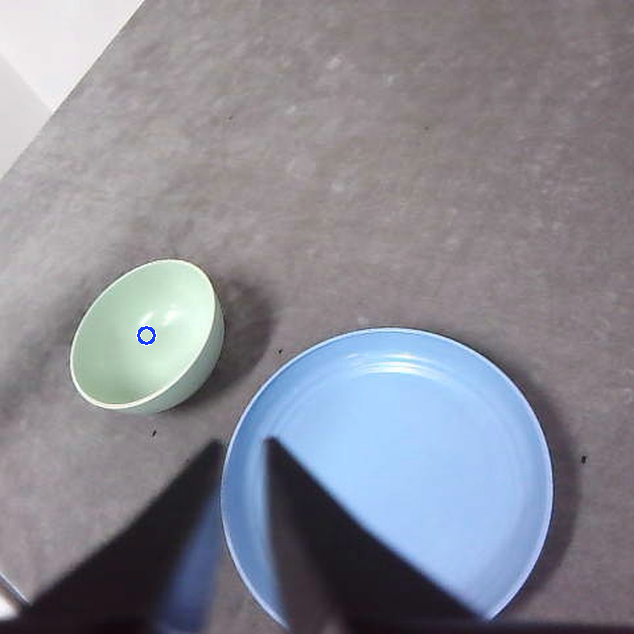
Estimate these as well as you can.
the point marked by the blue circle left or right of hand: left
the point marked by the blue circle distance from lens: 53 centimetres
